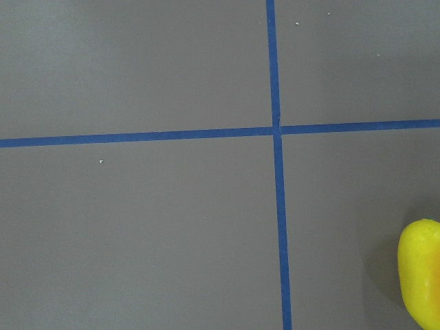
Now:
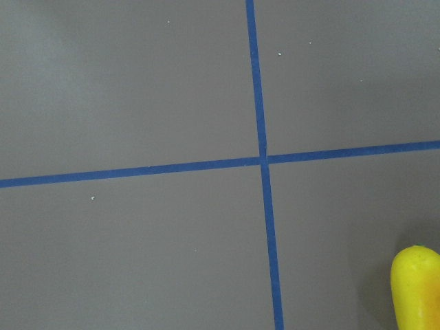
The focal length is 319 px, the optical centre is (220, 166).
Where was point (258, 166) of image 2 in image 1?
[271, 136]
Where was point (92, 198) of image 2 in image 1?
[100, 161]
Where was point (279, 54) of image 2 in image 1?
[296, 24]
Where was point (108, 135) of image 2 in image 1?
[118, 98]
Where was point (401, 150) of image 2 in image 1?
[413, 125]
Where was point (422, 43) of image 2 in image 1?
out of view
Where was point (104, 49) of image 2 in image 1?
[115, 9]
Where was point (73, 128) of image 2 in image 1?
[81, 89]
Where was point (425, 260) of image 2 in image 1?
[435, 232]
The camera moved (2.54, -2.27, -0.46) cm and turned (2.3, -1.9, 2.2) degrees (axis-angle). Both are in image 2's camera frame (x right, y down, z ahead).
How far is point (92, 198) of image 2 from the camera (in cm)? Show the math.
Same point in image 1: (100, 161)
Lens distortion: small
Corrected for the turn = (100, 161) rotated by (-2.3, 1.9, -2.2) degrees = (112, 178)
Disparity in x = 112 - 92 = 20 px
Pixels from centre = 112 - 220 = -108 px
Depth = (focal length · move right - pixels from centre · move ahead) / disparity = (319 · 2.54 - (-108) · (-0.46)) / 20 = (810.26 - 49.68) / 20 = 760.58 / 20 = 38.0 cm
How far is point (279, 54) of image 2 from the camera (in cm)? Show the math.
Same point in image 1: (296, 24)
Lens distortion: small
Corrected for the turn = (296, 24) rotated by (-2.3, 1.9, -2.2) degrees = (301, 35)
Disparity in x = 301 - 279 = 22 px
Pixels from centre = 301 - 220 = 81 px
Depth = (focal length · move right - pixels from centre · move ahead) / disparity = (319 · 2.54 - 81 · (-0.46)) / 22 = (810.26 - (-37.26)) / 22 = 847.52 / 22 = 38.5 cm
